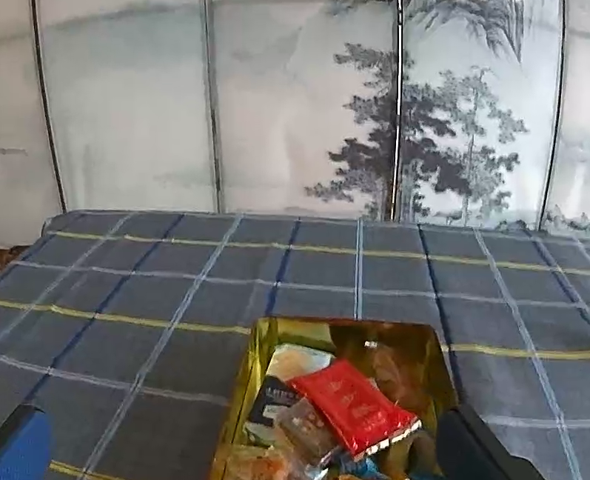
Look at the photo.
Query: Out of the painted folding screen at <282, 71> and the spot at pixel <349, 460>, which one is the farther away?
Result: It's the painted folding screen at <282, 71>.
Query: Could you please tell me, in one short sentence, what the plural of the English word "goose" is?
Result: The plural of "goose" is "geese".
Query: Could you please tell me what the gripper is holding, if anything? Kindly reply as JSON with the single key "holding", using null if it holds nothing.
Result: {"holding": null}
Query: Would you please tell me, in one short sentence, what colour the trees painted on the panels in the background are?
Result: The painted trees are dark grey.
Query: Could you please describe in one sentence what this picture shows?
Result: An open gold-coloured container full of assorted packets sits on a dark checked cloth, with pale panels painted with trees standing behind it.
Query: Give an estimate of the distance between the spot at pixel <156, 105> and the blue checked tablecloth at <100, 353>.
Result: roughly 35.1 inches
